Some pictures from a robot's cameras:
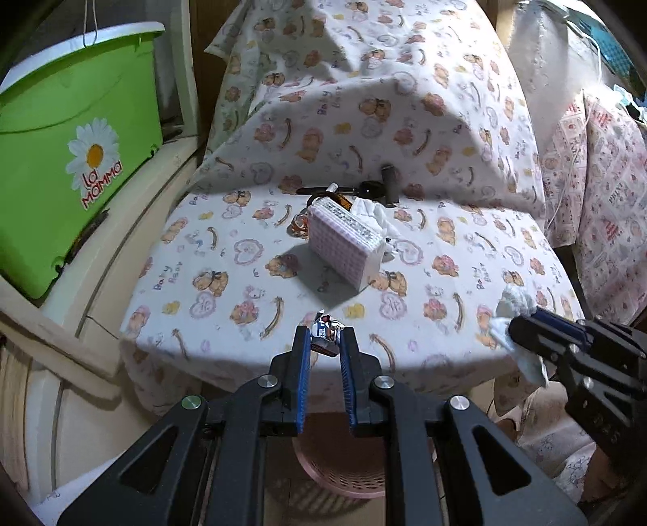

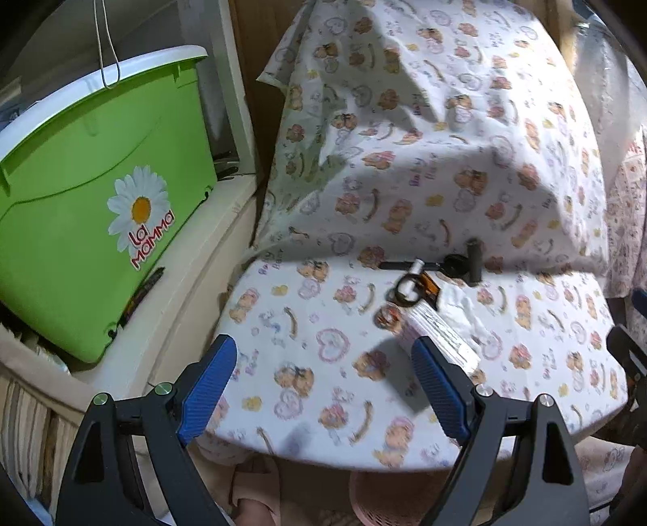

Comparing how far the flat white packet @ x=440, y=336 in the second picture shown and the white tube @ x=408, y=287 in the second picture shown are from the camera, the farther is the white tube.
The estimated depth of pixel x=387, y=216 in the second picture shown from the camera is 26.0 centimeters.
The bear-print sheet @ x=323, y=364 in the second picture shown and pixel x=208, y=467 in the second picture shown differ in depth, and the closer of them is the bear-print sheet @ x=323, y=364 in the second picture shown.
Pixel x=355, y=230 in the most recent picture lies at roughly 27.5 centimeters from the camera.
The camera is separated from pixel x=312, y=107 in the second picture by 32.2 centimeters.
